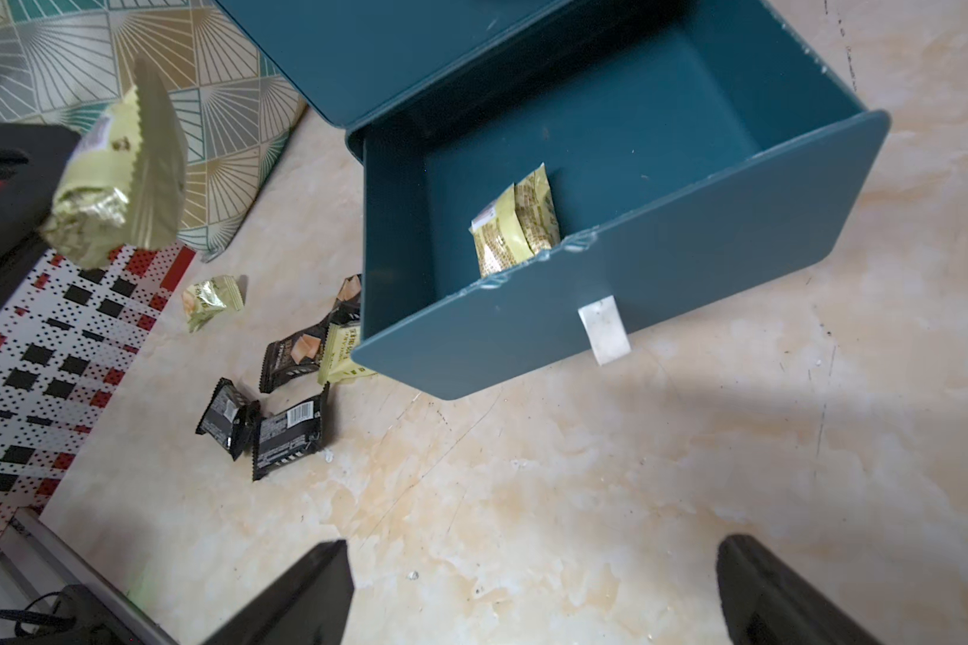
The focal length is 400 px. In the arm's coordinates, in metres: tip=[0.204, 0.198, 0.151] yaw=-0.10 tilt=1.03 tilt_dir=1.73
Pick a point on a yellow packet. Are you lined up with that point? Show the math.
Yellow packet: at (118, 198)
Spot straight below the gripper: (636, 579)
Offset right in the image ~ -0.107 m
Offset up in the image ~ 0.093 m
Image right, in the arm's axes = (cos(yaw), sin(yaw)) = (cos(-0.10), sin(-0.10)) = (0.995, -0.100)
Image up, in the arm's axes = (-sin(yaw), cos(yaw)) = (0.100, 0.995)
Move = offset right * image right + offset up * image up = -0.107 * (0.995, -0.100) + 0.093 * (0.100, 0.995) = (-0.097, 0.103) m
New position = tip + move = (0.204, 0.198) + (-0.097, 0.103) = (0.107, 0.301) m
Length of the move = sqrt((-0.097)**2 + 0.103**2) = 0.141 m
Lined up (within 0.02 m)? 0.141 >= 0.02, so no
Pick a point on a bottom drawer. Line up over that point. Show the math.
Bottom drawer: at (704, 145)
Spot straight below the gripper: (636, 579)
Offset right in the image ~ 0.072 m
Offset up in the image ~ 0.180 m
Image right, in the arm's axes = (cos(yaw), sin(yaw)) = (cos(-0.10), sin(-0.10)) = (0.995, -0.100)
Image up, in the arm's axes = (-sin(yaw), cos(yaw)) = (0.100, 0.995)
Move = offset right * image right + offset up * image up = 0.072 * (0.995, -0.100) + 0.180 * (0.100, 0.995) = (0.090, 0.172) m
New position = tip + move = (0.204, 0.198) + (0.090, 0.172) = (0.294, 0.370) m
Length of the move = sqrt(0.090**2 + 0.172**2) = 0.194 m
Lined up to begin with (within 0.02 m)? 0.194 >= 0.02, so no
